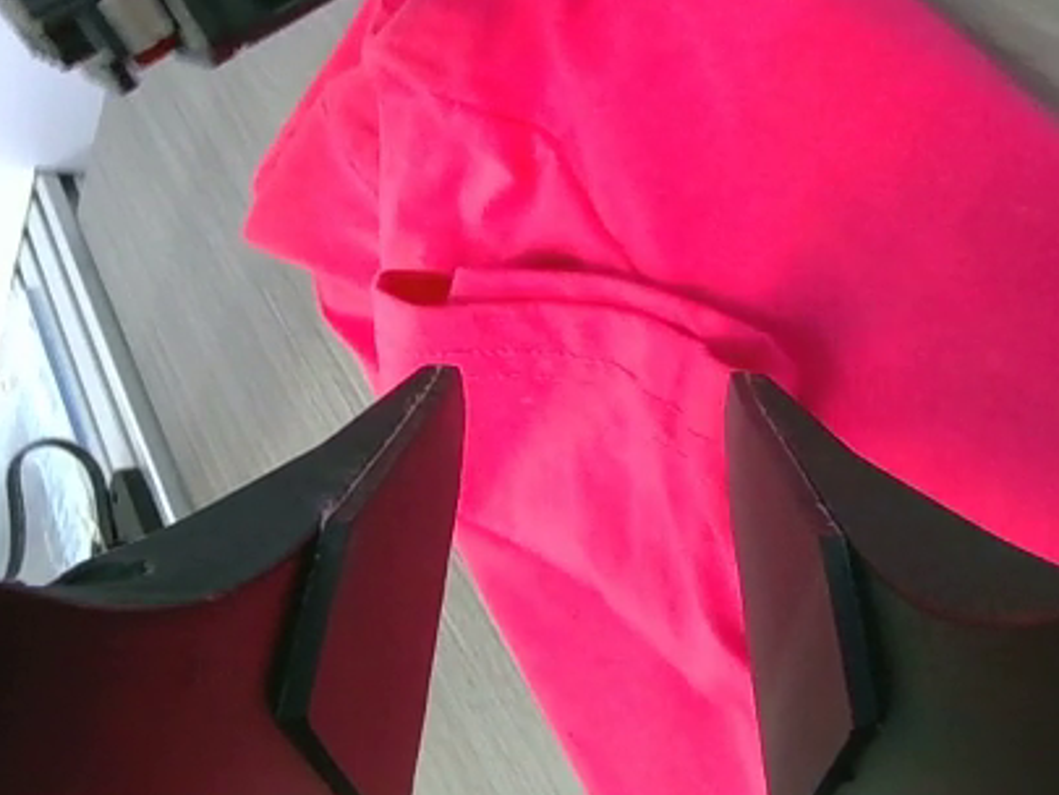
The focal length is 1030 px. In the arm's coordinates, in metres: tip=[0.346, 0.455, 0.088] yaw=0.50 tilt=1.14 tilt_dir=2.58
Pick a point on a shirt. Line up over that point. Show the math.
Shirt: at (814, 220)
Where the gripper would land: (809, 376)
Error right in the image ≈ 0.002 m
Error up in the image ≈ 0.029 m
Image right, in the arm's axes = (cos(yaw), sin(yaw)) = (cos(0.50), sin(0.50)) = (0.878, 0.479)
Image up, in the arm's axes = (-sin(yaw), cos(yaw)) = (-0.479, 0.878)
Move = error right · image right + error up · image up = 0.002 · (0.878, 0.479) + 0.029 · (-0.479, 0.878) = (-0.012, 0.026) m
New position = tip + move = (0.346, 0.455) + (-0.012, 0.026) = (0.334, 0.481) m
Length of the move = √((-0.012)² + 0.026²) = 0.029 m
Already lined up (within 0.02 m)? 0.029 ≥ 0.02, so no
